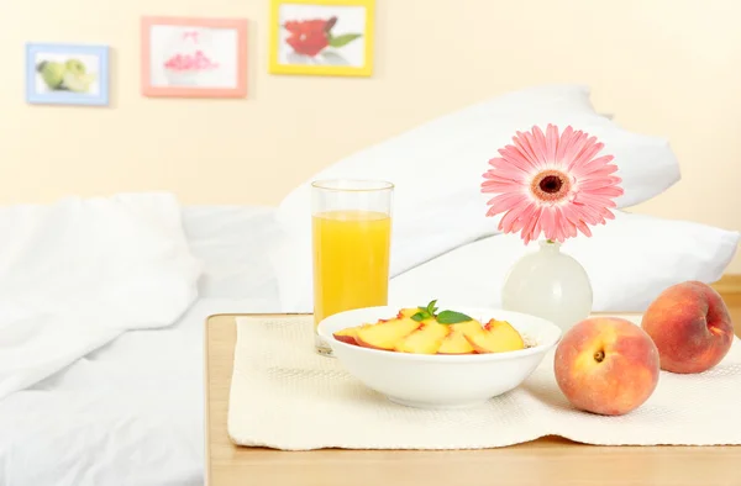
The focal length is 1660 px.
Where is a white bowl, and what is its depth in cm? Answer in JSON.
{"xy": [441, 368], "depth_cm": 116.1}
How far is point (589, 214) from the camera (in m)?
1.318
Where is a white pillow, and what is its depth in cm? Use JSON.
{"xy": [457, 178], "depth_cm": 196.5}
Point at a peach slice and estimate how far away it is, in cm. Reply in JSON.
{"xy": [385, 333], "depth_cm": 120.2}
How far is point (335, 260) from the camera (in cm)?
135.6
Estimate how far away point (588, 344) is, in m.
1.194
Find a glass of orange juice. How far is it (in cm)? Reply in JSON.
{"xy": [350, 247], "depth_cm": 135.0}
